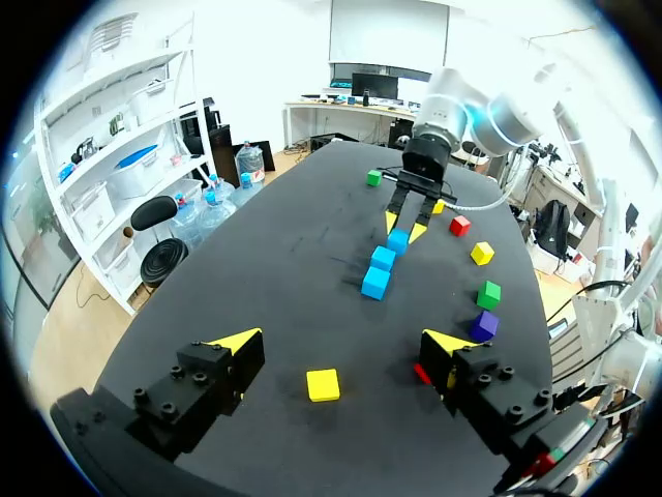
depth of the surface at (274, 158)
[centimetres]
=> That's 254.9 cm.
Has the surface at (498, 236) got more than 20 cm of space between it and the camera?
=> yes
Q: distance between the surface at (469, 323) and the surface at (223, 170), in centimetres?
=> Close to 197.1 cm.
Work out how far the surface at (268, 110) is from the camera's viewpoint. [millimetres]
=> 2231 mm from the camera.
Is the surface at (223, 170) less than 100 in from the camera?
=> yes
